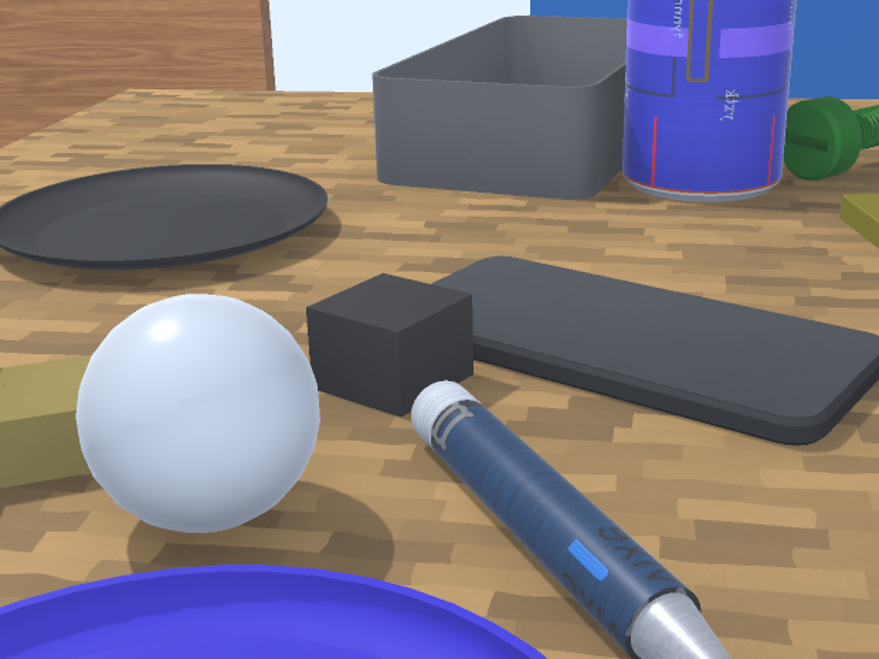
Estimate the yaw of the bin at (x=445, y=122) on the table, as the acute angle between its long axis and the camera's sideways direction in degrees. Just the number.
68

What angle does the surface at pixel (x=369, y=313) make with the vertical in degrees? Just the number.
90

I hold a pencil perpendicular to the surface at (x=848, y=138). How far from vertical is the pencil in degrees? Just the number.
78

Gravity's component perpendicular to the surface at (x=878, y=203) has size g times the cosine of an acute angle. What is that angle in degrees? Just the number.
0

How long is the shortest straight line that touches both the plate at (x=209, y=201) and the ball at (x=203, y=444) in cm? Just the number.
14.4

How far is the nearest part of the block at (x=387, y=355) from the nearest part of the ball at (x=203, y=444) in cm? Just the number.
4.0

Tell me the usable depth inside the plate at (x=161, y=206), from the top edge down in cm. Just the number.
0.9

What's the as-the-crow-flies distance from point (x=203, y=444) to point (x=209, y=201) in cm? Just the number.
30.6

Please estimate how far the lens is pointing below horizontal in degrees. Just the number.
22

